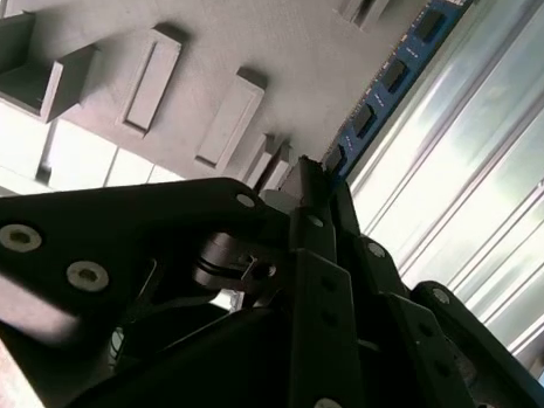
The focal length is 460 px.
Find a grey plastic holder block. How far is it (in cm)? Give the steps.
Pixel: (157, 66)
Edge pixels: (134, 75), (166, 87)
Size in the image = sqrt((166 - 134)^2 + (87 - 75)^2) = 34 px
Physical size ≈ 1.7 cm
Depth = focal length * physical size / size in the image = 460 * 1.7 / 34 = 23.0 cm
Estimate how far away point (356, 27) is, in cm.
23.6
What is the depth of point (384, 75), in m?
0.150
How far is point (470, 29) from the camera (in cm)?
24.0
